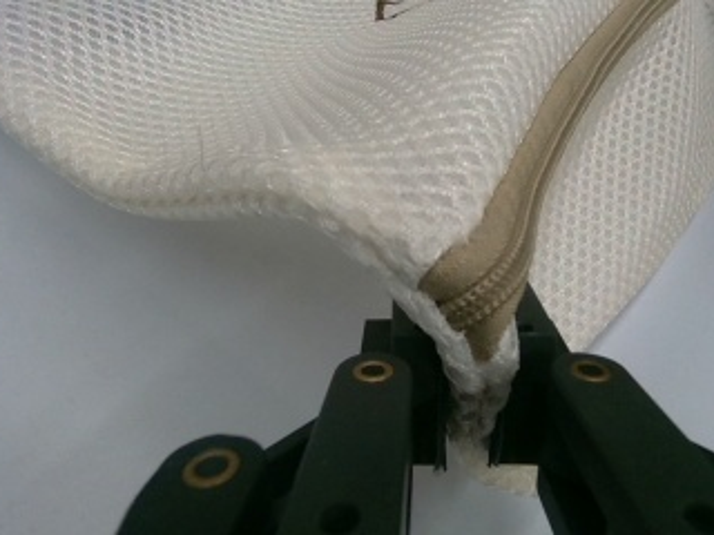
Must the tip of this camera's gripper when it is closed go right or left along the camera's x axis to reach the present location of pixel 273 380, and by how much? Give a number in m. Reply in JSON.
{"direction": "left", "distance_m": 0.043}

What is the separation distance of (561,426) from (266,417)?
3.28 inches

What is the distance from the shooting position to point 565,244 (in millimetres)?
126

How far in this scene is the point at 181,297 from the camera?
0.143 metres

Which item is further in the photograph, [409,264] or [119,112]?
[119,112]

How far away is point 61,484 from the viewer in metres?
0.115

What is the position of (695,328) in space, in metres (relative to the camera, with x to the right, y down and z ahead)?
(0.116, 0.021, 0.155)

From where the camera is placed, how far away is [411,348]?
0.079 m

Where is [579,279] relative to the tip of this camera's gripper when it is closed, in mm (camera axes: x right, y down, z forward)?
(39, -4, 14)

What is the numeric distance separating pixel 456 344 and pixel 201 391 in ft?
0.263

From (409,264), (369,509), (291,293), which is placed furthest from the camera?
(291,293)

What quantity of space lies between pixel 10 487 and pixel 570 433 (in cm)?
12.0

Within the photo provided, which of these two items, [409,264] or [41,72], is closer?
[409,264]

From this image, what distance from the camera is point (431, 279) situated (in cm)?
7.3

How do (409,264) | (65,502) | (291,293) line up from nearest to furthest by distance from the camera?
(409,264) → (65,502) → (291,293)

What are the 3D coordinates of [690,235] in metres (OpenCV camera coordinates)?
(0.131, -0.013, 0.177)

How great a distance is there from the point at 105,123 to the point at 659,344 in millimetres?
175

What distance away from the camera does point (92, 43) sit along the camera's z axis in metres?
0.139

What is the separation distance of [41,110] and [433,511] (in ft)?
0.432

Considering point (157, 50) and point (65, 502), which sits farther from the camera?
point (157, 50)

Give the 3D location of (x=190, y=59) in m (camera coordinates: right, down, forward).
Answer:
(-0.051, -0.065, 0.155)

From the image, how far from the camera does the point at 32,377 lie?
0.126 m

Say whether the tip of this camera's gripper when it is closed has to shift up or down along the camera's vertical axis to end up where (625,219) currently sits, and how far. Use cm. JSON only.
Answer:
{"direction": "up", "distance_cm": 2.2}

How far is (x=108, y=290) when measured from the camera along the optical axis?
0.463 feet

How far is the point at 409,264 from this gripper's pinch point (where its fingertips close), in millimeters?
41

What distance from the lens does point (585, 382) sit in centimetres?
6.3
